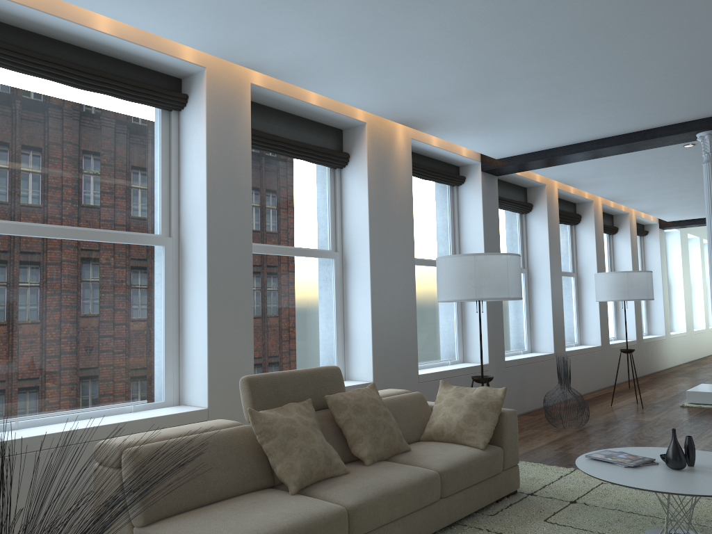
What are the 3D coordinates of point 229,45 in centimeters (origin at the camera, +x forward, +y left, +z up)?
(392, 80, 141)

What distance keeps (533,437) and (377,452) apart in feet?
10.0

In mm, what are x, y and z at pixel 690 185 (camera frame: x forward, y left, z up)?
(8845, -4803, 1172)

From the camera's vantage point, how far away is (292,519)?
272cm

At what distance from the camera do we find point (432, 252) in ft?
22.8

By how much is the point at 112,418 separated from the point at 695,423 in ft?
19.7

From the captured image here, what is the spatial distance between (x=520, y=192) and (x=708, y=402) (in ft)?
11.7

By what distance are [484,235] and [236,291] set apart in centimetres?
368

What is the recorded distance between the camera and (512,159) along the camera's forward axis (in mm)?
6917

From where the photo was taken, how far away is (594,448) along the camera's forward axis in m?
5.61

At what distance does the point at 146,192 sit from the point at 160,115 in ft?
1.92

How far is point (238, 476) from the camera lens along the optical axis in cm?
309

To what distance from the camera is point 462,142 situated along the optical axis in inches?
248

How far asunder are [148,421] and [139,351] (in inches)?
21.3

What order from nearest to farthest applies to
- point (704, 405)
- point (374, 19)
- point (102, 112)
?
point (374, 19) < point (102, 112) < point (704, 405)

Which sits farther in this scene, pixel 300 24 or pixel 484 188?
pixel 484 188

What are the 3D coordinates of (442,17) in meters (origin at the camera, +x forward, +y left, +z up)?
(3.62, -0.51, 1.46)

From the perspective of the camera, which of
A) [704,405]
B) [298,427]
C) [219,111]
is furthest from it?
[704,405]

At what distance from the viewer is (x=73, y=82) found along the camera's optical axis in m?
3.82

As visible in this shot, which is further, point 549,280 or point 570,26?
point 549,280

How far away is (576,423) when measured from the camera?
6842mm

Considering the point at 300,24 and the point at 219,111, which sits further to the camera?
the point at 219,111

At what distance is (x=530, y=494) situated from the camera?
4.21m
